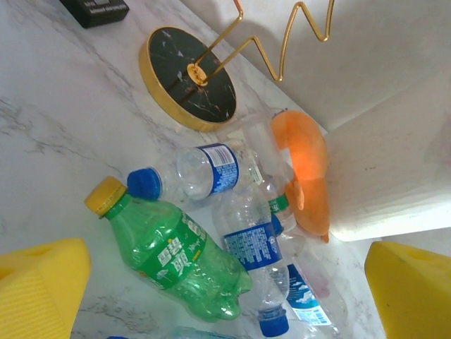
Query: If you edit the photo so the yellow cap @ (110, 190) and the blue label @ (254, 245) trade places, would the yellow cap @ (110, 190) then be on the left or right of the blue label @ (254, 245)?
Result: Right
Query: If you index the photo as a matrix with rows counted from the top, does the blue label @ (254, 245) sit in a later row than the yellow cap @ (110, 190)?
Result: Yes
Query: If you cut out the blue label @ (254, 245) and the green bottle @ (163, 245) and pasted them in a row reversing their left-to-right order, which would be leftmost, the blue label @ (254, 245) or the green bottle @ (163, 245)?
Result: The blue label
